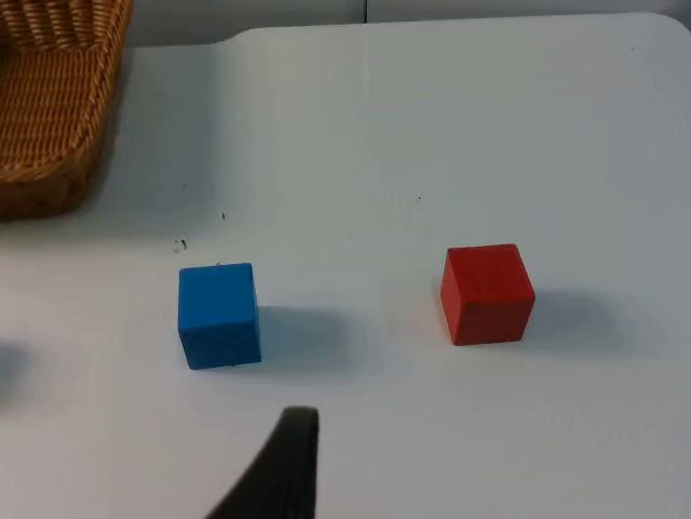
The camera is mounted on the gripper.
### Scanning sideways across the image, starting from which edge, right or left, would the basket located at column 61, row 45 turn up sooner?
left

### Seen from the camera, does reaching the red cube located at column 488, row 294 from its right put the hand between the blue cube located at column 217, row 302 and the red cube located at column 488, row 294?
no

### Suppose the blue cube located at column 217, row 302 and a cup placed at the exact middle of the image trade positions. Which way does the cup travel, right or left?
left

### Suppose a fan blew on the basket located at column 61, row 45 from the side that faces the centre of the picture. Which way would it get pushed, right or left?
left

